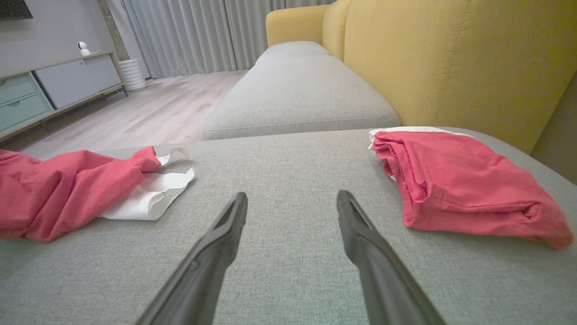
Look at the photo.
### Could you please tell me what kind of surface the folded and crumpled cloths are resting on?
A grey fabric sofa seat

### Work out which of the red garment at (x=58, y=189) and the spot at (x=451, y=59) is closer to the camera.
The red garment

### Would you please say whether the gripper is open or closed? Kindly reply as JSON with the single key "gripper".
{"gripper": "open"}

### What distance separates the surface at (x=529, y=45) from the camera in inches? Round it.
15 inches

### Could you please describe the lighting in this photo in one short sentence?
The scene is brightly and fairly evenly lit.

